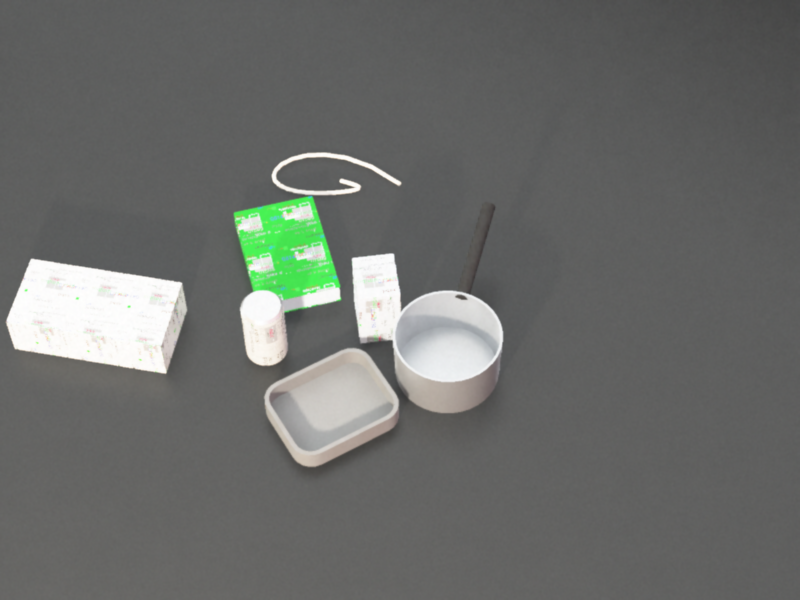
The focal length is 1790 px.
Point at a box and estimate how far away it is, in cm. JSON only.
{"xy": [97, 315], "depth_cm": 282.0}
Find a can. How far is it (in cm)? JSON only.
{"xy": [264, 327], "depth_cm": 276.2}
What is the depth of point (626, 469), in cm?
273.6
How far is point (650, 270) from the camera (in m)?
2.954
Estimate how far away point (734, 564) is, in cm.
264.0
